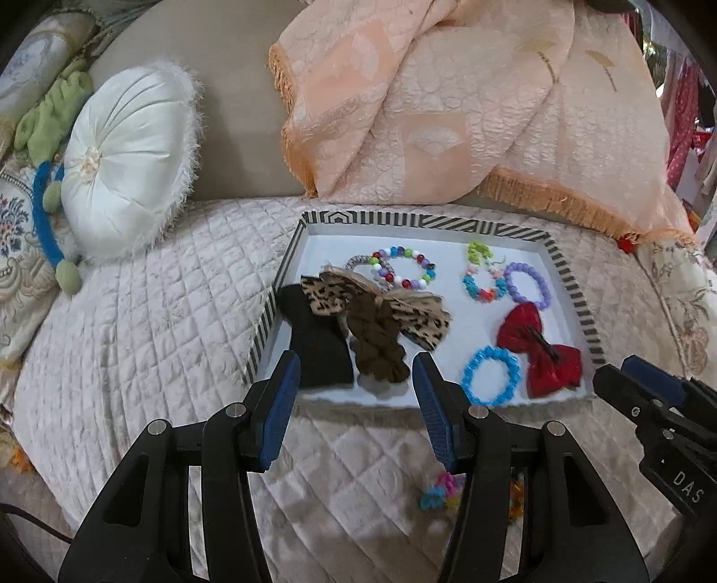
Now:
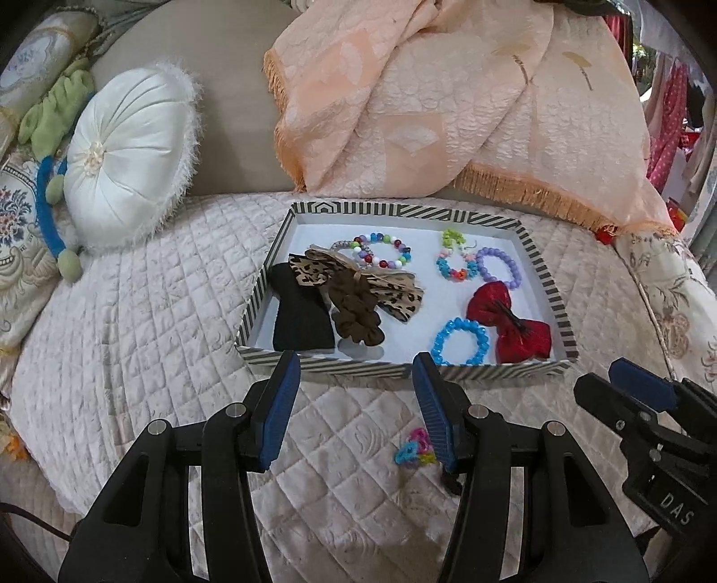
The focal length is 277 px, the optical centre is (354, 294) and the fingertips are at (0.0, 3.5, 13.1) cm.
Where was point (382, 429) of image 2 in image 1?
[407, 472]
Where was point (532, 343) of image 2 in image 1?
[562, 372]
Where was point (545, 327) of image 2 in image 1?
[575, 352]
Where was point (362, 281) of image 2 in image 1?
[384, 306]
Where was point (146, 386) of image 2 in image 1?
[147, 417]
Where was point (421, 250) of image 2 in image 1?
[446, 266]
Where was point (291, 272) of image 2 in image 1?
[304, 297]
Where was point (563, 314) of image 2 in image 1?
[596, 339]
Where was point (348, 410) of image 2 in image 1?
[369, 452]
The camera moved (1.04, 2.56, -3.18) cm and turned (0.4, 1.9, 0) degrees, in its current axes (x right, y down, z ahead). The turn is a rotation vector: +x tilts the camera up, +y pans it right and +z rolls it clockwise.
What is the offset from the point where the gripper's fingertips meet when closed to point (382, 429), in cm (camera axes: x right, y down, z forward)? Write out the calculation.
Same point in image 1: (407, 472)
Lens distortion: too large to triangulate
Depth by eye ≈ 20.8 cm
Right of the camera ≈ 2.3 cm
Down from the camera ≈ 11.1 cm
From the fingertips = (right, down, depth) − fingertips = (2.3, 11.1, 20.8) − (0.0, 3.5, 13.1) = (2.3, 7.6, 7.7) cm
Between the fingers? no
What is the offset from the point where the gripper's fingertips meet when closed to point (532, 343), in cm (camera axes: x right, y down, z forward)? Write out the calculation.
Same point in image 1: (562, 372)
Lens distortion: too large to triangulate
Depth by eye ≈ 23.4 cm
Right of the camera ≈ 17.8 cm
Down from the camera ≈ 5.0 cm
From the fingertips = (right, down, depth) − fingertips = (17.8, 5.0, 23.4) − (0.0, 3.5, 13.1) = (17.8, 1.5, 10.3) cm
Between the fingers? no
